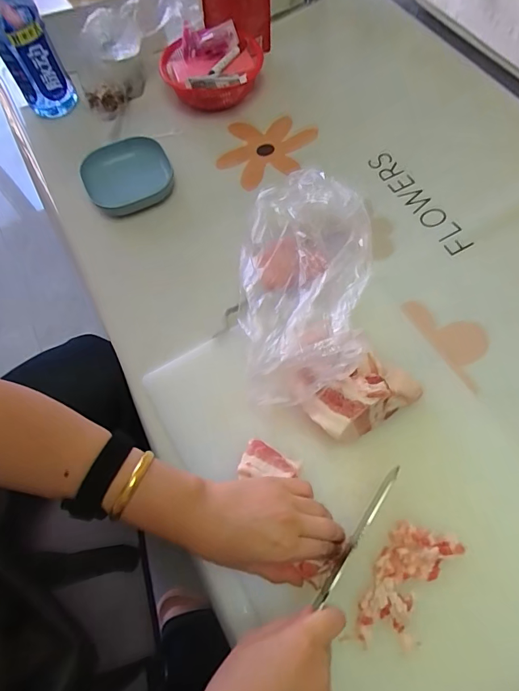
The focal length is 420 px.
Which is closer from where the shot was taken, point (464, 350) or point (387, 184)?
point (464, 350)

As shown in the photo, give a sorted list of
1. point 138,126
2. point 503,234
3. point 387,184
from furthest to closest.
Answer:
1. point 138,126
2. point 387,184
3. point 503,234

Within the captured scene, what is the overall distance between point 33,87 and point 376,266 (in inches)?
25.71

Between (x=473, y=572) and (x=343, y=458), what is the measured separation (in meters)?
0.156

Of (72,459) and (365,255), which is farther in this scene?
(365,255)

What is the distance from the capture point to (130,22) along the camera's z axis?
62.9 cm

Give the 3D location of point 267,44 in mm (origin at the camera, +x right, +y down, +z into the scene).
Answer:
(15, -594, 832)

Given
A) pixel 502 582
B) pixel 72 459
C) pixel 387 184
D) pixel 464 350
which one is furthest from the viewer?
pixel 387 184

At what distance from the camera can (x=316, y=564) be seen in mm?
395

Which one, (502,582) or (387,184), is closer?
(502,582)

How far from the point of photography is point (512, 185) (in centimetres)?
62.9

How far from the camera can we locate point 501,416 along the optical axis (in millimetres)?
472

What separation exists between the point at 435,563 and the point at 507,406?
195 mm

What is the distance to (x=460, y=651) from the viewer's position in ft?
1.218

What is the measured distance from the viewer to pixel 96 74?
2.523ft

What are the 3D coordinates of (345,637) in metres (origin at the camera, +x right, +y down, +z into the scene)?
(0.078, 0.265, 0.383)

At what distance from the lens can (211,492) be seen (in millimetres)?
376

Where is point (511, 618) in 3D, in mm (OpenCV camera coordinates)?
(226, 245, 379)

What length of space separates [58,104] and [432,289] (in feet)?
2.338

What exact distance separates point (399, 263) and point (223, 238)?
0.271m

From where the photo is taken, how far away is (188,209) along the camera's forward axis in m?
0.682

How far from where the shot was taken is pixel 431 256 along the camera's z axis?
0.589m

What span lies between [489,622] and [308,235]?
423 mm
